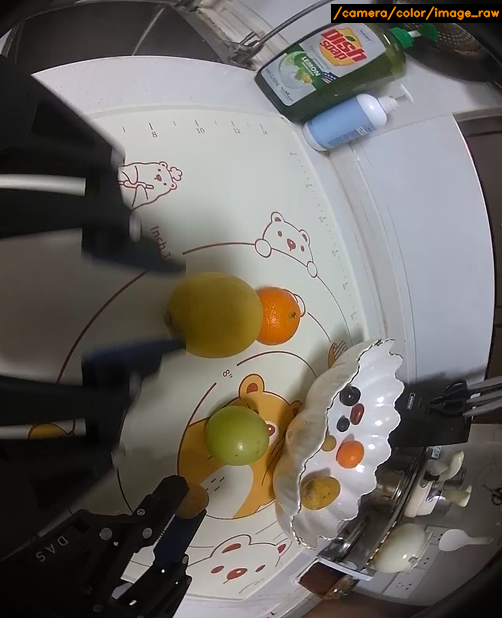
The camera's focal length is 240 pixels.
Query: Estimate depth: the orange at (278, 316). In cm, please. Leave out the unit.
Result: 17.6
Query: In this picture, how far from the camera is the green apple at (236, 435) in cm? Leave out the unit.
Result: 14.6
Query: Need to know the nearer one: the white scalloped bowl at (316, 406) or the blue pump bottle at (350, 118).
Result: white scalloped bowl
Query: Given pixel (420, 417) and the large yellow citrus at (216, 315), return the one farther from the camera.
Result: pixel (420, 417)
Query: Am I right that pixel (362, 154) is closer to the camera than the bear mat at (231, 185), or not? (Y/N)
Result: N
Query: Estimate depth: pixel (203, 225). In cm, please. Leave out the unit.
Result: 17.9
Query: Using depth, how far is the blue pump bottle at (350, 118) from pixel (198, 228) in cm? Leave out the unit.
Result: 27.6
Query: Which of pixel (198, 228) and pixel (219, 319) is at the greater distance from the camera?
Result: pixel (198, 228)
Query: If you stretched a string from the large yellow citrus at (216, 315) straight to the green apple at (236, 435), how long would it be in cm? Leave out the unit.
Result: 8.7
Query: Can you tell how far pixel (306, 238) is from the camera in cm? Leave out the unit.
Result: 26.2
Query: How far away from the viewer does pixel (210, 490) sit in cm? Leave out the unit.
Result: 16.6
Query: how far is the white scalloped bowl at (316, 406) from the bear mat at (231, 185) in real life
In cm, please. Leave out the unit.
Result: 20.9
